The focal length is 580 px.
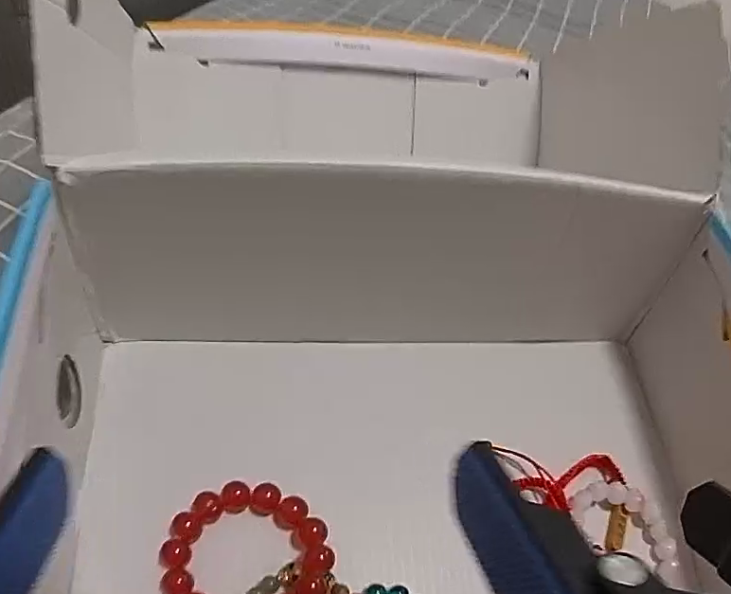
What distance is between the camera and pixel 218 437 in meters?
0.27

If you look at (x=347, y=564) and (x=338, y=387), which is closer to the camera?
(x=347, y=564)

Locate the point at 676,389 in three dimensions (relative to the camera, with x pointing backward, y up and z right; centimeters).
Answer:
(-30.4, -5.2, 18.5)

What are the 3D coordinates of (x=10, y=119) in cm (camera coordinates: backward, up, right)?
(-44.2, 16.7, -31.6)

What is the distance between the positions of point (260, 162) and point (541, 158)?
12.93 inches

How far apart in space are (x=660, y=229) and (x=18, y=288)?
11.91 inches

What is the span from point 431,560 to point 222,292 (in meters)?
0.16

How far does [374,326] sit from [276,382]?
0.06 meters

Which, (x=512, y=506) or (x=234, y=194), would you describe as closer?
(x=512, y=506)

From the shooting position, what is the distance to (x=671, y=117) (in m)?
0.31

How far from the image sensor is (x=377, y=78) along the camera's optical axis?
0.45 meters

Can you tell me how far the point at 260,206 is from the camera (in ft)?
0.80

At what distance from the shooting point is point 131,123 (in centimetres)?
39.3

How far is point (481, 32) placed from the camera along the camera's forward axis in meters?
0.80

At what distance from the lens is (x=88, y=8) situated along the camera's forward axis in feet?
0.86

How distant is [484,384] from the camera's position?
32.1 cm

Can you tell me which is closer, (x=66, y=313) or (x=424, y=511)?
(x=66, y=313)

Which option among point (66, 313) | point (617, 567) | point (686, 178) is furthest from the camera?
point (686, 178)

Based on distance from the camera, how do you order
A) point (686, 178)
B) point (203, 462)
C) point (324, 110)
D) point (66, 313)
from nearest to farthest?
1. point (66, 313)
2. point (203, 462)
3. point (686, 178)
4. point (324, 110)

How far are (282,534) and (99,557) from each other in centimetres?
8.5

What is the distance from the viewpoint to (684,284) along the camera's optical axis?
300 millimetres

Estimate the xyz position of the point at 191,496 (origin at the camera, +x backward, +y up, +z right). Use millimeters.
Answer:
(-251, -94, -79)

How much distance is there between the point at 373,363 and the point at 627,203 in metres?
0.16
